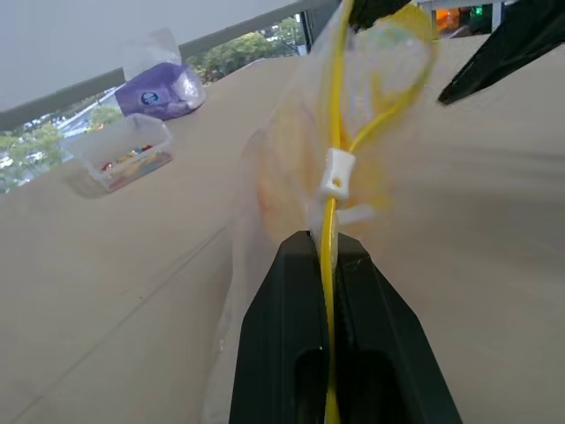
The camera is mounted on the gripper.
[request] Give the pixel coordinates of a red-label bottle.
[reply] Red-label bottle not found
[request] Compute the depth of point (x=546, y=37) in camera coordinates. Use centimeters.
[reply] 10.1
